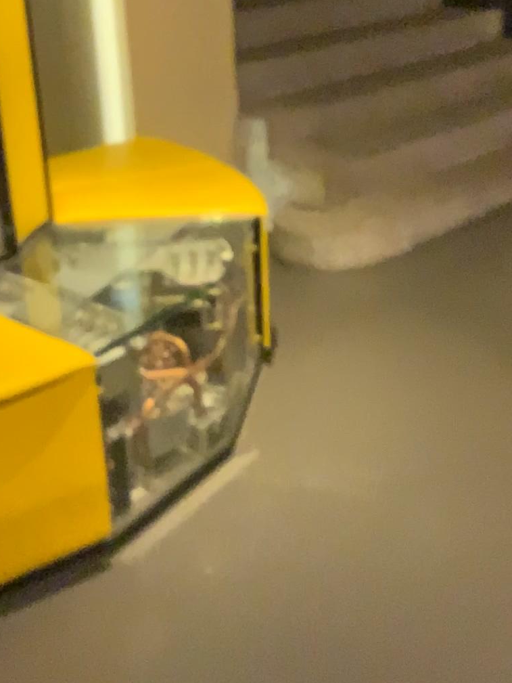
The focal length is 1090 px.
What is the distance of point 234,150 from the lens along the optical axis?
4.14 meters

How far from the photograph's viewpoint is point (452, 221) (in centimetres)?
431

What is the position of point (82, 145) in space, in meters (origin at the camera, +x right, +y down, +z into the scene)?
(-0.63, -0.71, 3.98)

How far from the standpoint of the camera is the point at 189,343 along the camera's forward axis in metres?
2.79

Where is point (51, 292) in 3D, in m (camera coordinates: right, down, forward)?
(-0.49, -0.12, 2.63)

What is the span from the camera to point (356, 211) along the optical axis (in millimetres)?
4186

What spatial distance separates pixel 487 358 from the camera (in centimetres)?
325

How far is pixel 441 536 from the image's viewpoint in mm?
2426

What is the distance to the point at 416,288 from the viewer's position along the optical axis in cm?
377

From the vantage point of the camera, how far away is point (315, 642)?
6.98 feet

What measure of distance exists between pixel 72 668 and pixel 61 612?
7.0 inches

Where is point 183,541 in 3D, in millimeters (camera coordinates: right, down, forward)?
(-161, 444, 2457)

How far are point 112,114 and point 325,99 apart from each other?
3.79 feet

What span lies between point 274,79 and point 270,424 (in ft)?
7.56

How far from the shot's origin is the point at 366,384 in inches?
123
